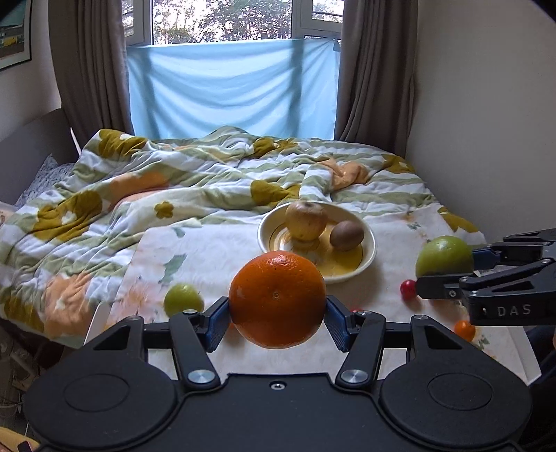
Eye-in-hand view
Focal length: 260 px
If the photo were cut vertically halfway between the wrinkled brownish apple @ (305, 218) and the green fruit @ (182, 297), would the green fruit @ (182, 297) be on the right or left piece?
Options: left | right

left

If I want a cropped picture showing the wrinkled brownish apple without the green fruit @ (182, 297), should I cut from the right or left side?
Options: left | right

left

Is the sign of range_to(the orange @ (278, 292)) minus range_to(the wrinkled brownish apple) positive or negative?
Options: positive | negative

negative

